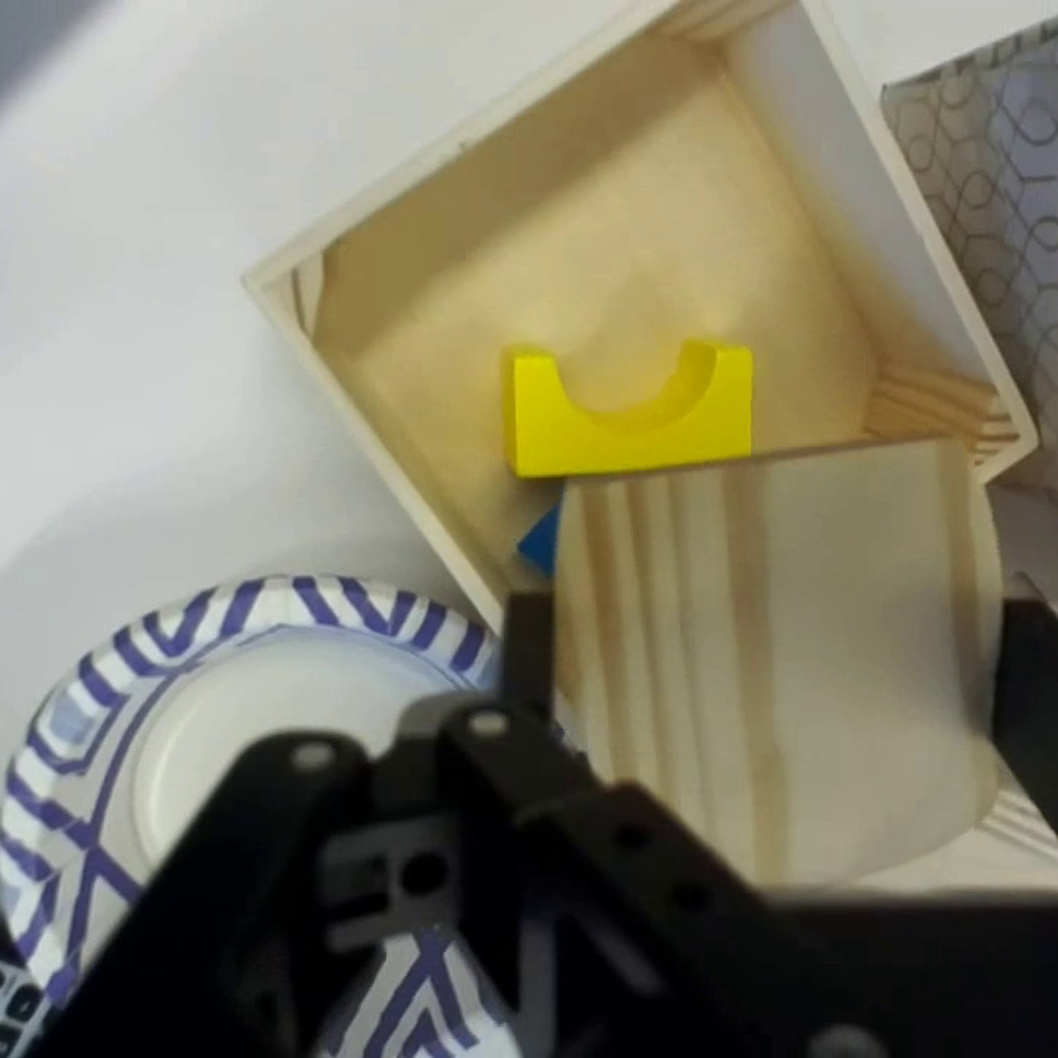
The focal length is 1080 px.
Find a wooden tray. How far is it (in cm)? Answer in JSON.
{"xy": [670, 200], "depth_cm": 28.0}
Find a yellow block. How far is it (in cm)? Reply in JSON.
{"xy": [684, 428], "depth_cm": 27.2}
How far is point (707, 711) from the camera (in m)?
0.157
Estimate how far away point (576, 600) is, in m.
0.155
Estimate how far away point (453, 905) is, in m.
0.119
